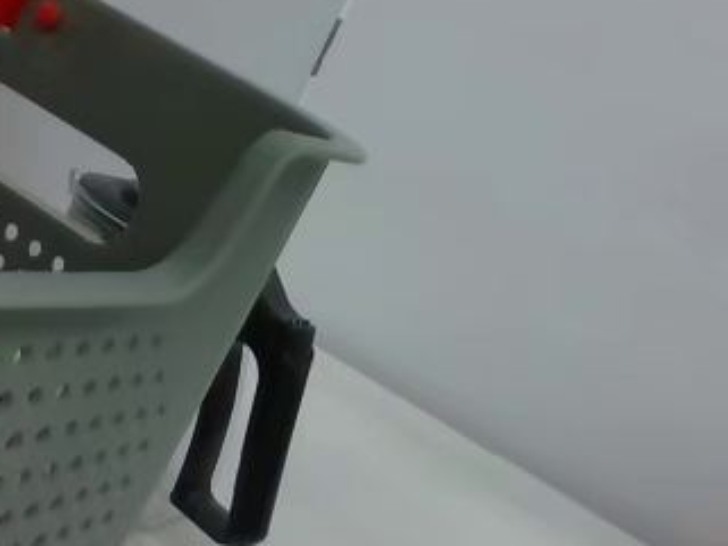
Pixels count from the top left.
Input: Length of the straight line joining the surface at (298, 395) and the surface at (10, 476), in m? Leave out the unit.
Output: 0.251
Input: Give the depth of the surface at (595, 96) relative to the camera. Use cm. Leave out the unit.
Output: 89.2
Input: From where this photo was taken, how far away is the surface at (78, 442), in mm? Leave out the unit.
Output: 297
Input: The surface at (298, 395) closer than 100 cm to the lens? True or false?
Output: true
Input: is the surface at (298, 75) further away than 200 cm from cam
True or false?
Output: false
